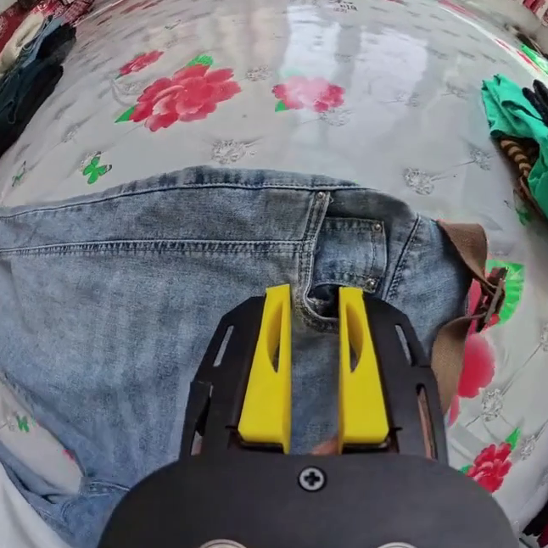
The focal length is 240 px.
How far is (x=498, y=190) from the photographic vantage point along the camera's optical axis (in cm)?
21.4

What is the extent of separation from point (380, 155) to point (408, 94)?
15.4 cm

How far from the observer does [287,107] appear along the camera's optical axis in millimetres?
255

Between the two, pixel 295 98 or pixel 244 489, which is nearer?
pixel 244 489

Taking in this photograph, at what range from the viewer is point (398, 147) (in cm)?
23.4

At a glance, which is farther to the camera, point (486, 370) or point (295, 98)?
point (295, 98)

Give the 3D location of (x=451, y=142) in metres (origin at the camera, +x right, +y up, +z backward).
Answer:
(0.226, 0.181, -0.234)

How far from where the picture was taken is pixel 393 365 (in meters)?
0.069

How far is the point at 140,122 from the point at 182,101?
0.208 ft

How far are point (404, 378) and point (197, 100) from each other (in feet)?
1.202

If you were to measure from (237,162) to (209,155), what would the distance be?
3.5cm

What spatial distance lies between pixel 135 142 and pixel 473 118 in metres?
0.490

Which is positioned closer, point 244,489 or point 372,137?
point 244,489

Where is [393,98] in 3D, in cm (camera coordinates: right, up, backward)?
(15.4, 24.8, -25.5)

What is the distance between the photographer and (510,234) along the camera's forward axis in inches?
7.82

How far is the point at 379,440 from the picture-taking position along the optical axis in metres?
0.051

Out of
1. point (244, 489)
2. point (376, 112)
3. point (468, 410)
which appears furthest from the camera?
point (376, 112)

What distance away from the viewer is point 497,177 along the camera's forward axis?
0.218 m

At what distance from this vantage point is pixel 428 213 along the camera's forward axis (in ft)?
0.695

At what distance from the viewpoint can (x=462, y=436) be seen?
0.505 ft

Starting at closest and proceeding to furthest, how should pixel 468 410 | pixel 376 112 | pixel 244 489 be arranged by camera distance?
pixel 244 489 < pixel 468 410 < pixel 376 112

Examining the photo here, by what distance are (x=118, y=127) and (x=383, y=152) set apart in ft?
1.163

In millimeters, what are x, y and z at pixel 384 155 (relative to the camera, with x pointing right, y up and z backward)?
(119, 135, -231)
